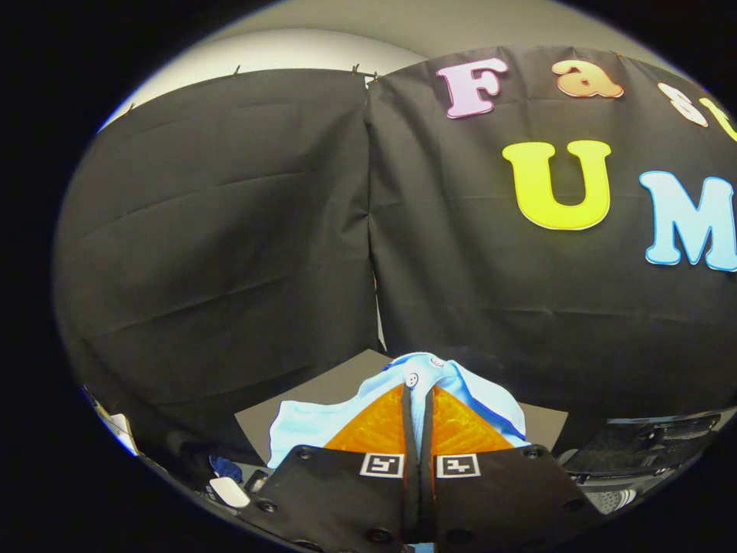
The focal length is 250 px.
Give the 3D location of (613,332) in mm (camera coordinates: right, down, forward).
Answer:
(678, 181, 443)

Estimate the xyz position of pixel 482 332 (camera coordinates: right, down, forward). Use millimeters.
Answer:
(375, 218, 763)

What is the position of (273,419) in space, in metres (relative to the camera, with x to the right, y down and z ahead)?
(-0.143, 0.215, 0.274)

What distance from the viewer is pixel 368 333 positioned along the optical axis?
0.875 metres

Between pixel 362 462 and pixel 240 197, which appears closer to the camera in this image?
pixel 362 462

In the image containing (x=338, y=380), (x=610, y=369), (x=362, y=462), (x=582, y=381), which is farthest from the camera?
(x=582, y=381)

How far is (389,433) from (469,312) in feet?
2.521

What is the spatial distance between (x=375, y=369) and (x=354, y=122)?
0.946m

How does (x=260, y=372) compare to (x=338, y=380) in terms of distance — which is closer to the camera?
(x=338, y=380)

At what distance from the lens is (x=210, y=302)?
632 mm

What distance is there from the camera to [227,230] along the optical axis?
2.117 ft

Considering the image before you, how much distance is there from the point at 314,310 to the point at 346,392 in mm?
473

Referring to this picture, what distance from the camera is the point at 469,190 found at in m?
0.691

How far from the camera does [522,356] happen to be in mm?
681

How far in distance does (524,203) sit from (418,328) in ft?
1.951

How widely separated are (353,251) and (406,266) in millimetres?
187

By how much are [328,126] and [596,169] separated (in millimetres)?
879

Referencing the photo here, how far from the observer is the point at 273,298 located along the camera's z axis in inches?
28.47

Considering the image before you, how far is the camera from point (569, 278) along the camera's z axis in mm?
540

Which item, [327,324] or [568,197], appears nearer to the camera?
[568,197]

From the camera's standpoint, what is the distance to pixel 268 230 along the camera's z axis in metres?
0.707

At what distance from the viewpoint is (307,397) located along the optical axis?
12.84 inches

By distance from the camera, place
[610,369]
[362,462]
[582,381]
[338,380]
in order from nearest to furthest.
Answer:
[362,462] < [338,380] < [610,369] < [582,381]
